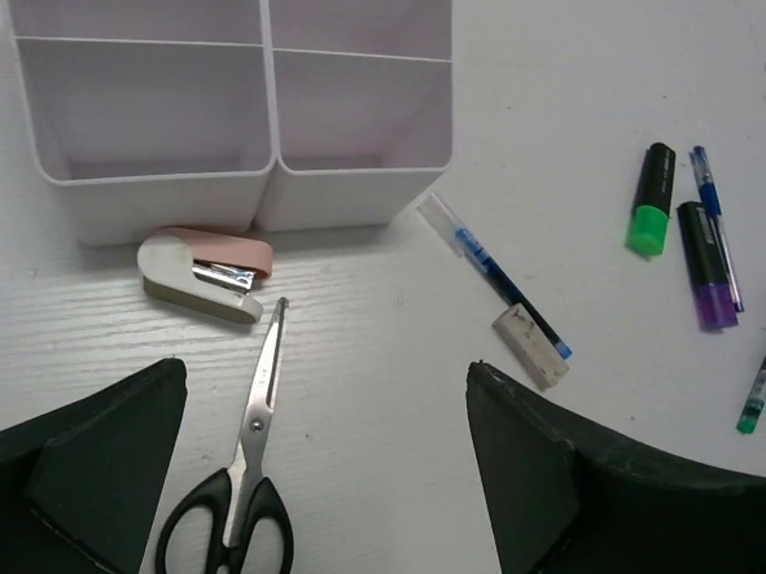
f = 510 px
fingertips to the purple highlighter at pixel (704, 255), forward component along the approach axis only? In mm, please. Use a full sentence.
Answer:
Ignoring sideways offset, the purple highlighter at pixel (704, 255) is ahead of the fingertips along the gripper's axis by 209 mm.
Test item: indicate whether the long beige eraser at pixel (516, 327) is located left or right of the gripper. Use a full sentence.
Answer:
Relative to the gripper, the long beige eraser at pixel (516, 327) is on the right.
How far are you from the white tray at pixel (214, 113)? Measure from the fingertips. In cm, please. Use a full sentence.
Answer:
The separation between the fingertips and the white tray at pixel (214, 113) measures 16.6 cm.
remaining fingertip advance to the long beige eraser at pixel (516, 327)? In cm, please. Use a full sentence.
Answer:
Moving straight along its axis, the tool tip reaches the level of the long beige eraser at pixel (516, 327) after 11.7 cm.
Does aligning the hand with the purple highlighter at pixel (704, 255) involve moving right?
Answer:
yes
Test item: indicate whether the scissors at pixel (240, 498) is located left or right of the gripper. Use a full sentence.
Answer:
To center on the scissors at pixel (240, 498), the arm must translate left.
